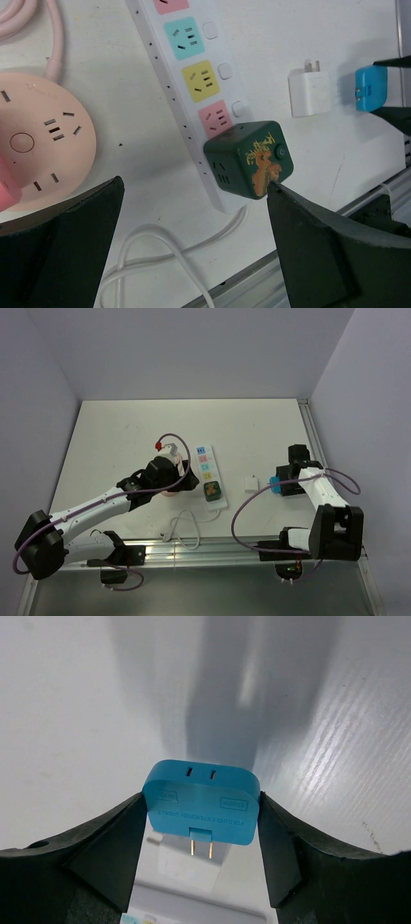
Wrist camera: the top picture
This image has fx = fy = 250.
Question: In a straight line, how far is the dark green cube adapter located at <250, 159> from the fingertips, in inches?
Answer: ~3.0 inches

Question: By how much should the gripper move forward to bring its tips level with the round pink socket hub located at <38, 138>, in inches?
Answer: ~1.8 inches

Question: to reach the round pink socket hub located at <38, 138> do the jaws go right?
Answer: no

